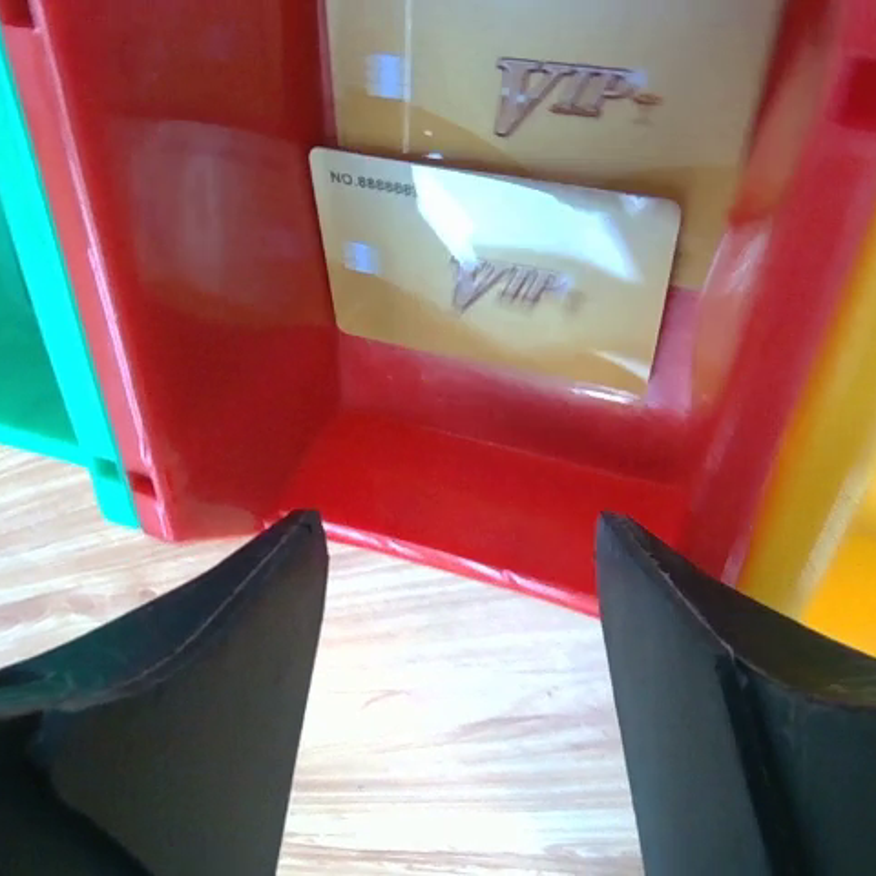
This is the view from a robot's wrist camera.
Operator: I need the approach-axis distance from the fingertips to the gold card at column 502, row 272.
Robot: Looks like 65 mm.
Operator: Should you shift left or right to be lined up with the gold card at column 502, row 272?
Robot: Right, as far as I can tell.
